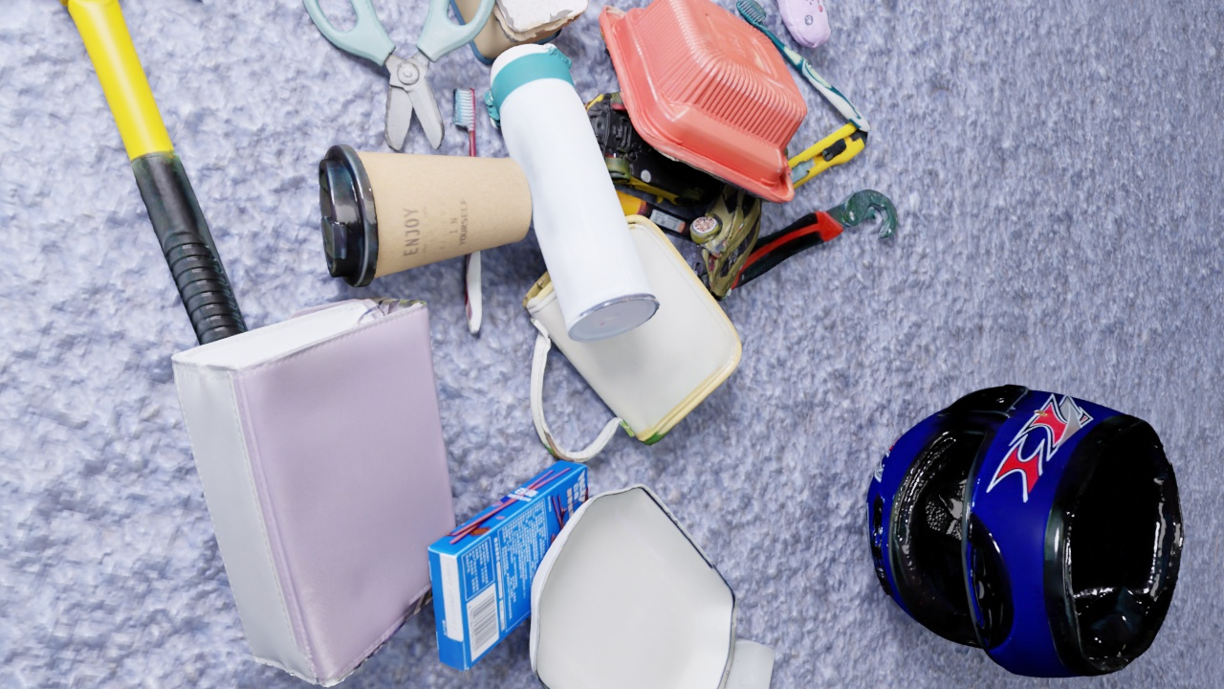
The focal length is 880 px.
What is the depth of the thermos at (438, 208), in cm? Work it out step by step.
Edge pixels: (321, 216), (531, 216)
Physical size across the line of sight ≈ 14.3 cm
Size in the image = 531 - 321 = 210 px
Distance from the camera = focal length · physical size / size in the image = 880 · 14.3 / 210 = 59.9 cm
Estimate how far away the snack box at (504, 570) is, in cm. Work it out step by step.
Edge pixels: (435, 618), (588, 484)
Physical size across the line of sight ≈ 14.4 cm
Size in the image = √((588 - 435)² + (618 - 484)²) = 203 px
Distance from the camera = focal length · physical size / size in the image = 880 · 14.4 / 203 = 62.4 cm
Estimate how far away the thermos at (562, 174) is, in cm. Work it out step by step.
Edge pixels: (513, 48), (618, 335)
Physical size across the line of sight ≈ 22.2 cm
Size in the image = √((618 - 513)² + (335 - 48)²) = 306 px
Distance from the camera = focal length · physical size / size in the image = 880 · 22.2 / 306 = 63.8 cm
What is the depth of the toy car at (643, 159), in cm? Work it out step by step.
Edge pixels: (589, 101), (706, 204)
Physical size across the line of sight ≈ 13.2 cm
Size in the image = √((706 - 589)² + (204 - 101)²) = 156 px
Distance from the camera = focal length · physical size / size in the image = 880 · 13.2 / 156 = 74.5 cm
